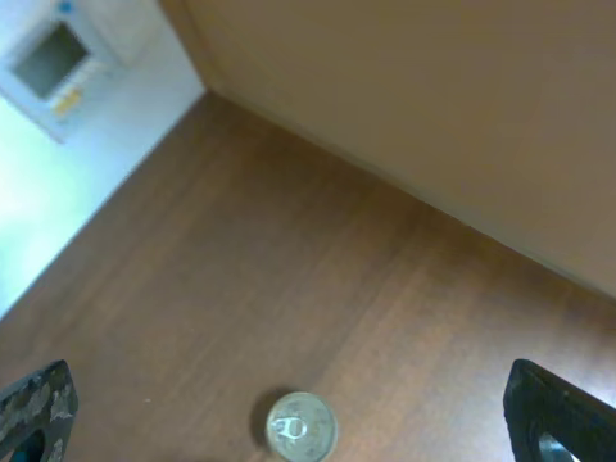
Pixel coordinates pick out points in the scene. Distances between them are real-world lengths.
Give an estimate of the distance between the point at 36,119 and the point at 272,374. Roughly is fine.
41 centimetres.
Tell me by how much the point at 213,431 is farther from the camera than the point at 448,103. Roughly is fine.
9 centimetres.
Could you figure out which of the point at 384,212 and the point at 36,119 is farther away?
The point at 384,212.
